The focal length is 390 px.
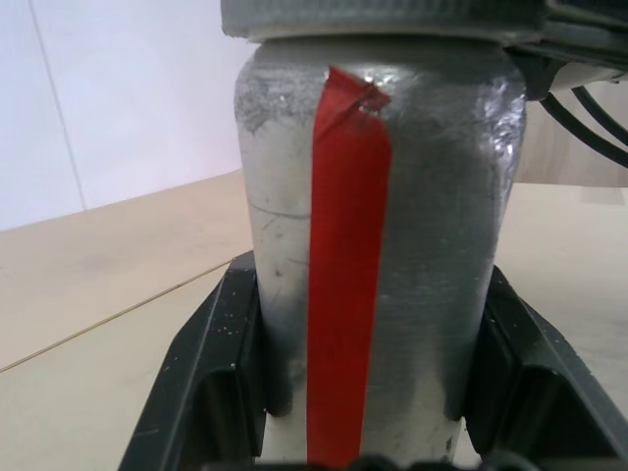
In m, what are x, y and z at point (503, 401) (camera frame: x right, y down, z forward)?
(0.030, 0.026, 0.061)

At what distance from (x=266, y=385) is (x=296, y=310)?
0.021 meters

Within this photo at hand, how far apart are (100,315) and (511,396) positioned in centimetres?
30.2

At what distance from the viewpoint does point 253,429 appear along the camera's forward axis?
64 millimetres

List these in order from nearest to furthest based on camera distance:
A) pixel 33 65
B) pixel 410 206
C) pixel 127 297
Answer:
pixel 410 206 < pixel 127 297 < pixel 33 65

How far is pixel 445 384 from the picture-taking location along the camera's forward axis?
0.067 metres

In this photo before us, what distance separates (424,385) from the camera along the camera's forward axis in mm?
65

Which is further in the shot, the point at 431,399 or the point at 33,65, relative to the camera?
the point at 33,65

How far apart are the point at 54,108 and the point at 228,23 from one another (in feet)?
2.135

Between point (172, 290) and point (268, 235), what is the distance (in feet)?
0.948

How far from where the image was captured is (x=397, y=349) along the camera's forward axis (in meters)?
0.062

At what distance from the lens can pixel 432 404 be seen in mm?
68

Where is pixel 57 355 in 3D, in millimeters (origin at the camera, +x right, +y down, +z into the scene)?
(-166, 77, 246)

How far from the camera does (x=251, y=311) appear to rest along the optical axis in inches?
2.64

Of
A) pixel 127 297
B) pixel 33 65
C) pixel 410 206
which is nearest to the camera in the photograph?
pixel 410 206

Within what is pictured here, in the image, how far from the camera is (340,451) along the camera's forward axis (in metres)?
0.071

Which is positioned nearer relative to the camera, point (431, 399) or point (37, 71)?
point (431, 399)

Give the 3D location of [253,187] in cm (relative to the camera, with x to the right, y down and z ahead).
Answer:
(-1.0, -0.8, 6.2)

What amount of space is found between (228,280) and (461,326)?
43mm

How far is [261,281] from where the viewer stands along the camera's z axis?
6.7cm

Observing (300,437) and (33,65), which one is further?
(33,65)

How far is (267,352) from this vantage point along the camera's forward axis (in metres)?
0.071

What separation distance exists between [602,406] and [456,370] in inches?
0.82
